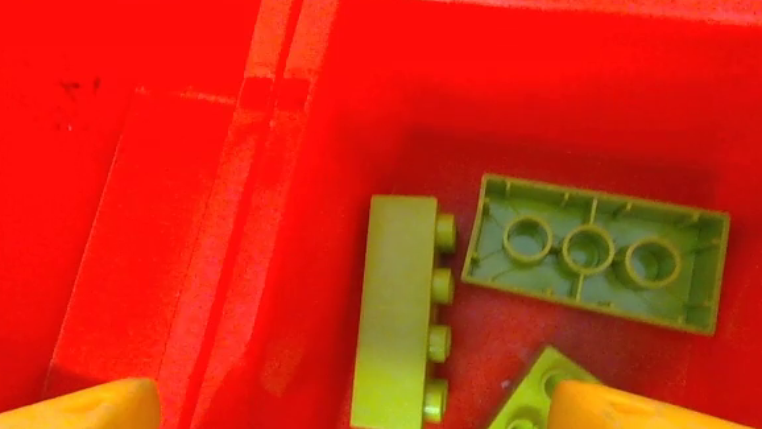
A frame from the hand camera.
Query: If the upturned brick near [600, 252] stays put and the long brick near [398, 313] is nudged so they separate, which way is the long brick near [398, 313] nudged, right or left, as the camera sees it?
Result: left
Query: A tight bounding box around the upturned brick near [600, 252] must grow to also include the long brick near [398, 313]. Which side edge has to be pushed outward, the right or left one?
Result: left
